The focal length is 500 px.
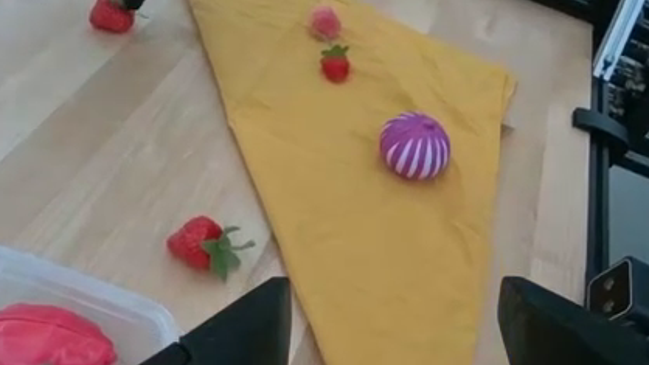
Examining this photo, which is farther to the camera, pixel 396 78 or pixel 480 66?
pixel 480 66

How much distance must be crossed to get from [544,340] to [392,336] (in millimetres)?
237

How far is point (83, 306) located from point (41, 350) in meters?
0.027

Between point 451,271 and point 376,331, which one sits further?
point 451,271

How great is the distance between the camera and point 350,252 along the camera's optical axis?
34.5 cm

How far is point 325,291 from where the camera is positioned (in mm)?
320

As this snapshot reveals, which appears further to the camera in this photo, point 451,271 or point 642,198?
point 642,198

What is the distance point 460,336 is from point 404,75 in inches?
9.99

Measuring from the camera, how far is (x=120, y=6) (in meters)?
0.445

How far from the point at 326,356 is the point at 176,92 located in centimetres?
25.0

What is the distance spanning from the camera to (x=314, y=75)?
1.497ft

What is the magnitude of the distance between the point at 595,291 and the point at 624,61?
0.426 metres

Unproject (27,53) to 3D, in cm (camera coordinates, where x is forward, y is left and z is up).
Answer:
(42.0, 23.6, 10.2)

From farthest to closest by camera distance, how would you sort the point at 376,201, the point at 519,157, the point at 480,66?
the point at 480,66 → the point at 519,157 → the point at 376,201

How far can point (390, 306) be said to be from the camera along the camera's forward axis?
0.324 m

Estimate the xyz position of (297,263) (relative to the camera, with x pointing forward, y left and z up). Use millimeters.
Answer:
(330, 17, -53)

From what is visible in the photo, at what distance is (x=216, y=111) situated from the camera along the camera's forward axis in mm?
415

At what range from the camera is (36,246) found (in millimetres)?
317

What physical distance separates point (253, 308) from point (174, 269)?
0.250 meters

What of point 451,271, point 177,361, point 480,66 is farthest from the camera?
point 480,66

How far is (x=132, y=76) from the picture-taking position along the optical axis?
423mm

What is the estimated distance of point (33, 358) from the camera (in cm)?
23.2

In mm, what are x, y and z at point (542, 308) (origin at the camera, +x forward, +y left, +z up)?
(85, -38, -22)
